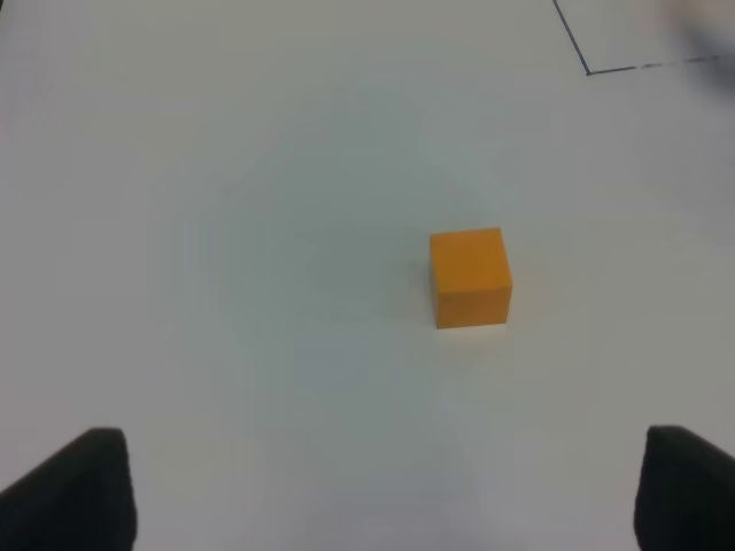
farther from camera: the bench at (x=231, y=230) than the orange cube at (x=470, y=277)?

yep

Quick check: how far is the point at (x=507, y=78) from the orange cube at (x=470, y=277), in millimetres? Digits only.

203

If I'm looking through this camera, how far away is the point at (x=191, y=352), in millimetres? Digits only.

389

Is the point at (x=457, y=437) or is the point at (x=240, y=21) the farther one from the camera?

point at (x=240, y=21)

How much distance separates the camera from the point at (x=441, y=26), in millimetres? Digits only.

541

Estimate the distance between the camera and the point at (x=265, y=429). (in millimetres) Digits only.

360

